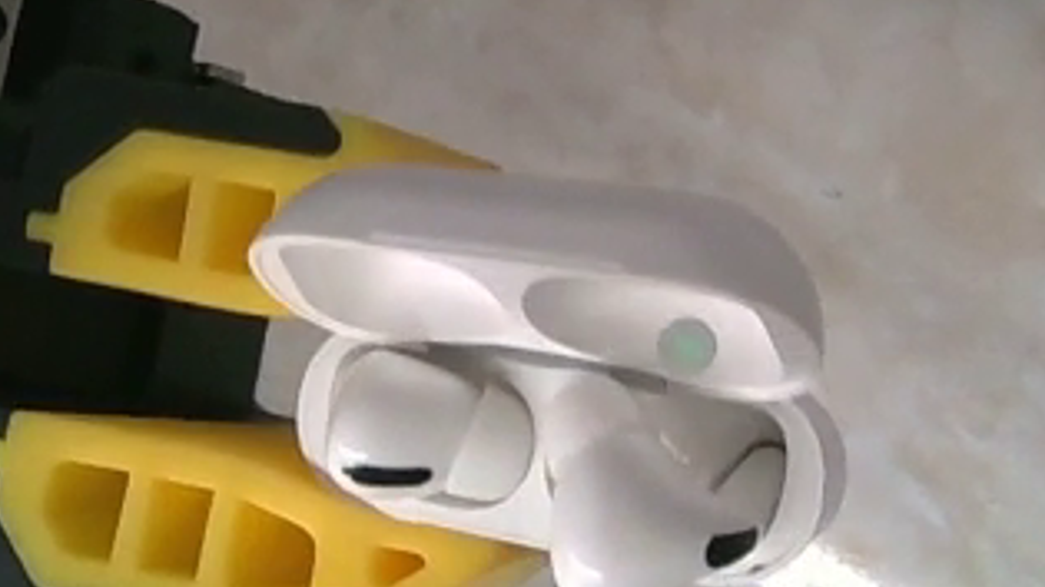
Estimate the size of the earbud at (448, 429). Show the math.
Physical size ≈ 2.1 cm
Opposite edges: (332, 415), (533, 440)
Size in pixels = √((533 - 332)² + (440 - 415)²) = 203 px
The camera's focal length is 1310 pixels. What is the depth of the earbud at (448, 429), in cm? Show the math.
Depth = focal length · physical size / size in pixels = 1310 · 2.1 / 203 = 13.6 cm
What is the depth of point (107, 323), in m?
0.186
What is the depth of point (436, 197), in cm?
12.8
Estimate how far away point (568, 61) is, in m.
0.428
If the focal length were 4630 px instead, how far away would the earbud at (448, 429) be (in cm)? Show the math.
Depth = focal length · physical size / size in pixels = 4630 · 2.1 / 203 = 47.9 cm
